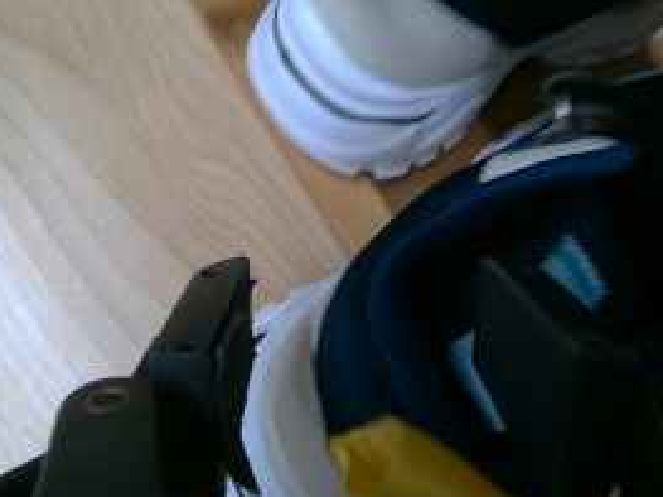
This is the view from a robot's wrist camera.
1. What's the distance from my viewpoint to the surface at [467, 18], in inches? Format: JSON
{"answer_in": 5.9}
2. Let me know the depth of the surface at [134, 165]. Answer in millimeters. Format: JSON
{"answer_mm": 201}
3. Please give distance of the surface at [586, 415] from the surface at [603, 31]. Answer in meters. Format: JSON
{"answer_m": 0.183}
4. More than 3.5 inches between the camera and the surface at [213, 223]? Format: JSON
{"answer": true}
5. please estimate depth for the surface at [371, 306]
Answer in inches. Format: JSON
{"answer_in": 4.9}
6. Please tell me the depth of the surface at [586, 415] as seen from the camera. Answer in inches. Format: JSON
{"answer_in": 2.8}
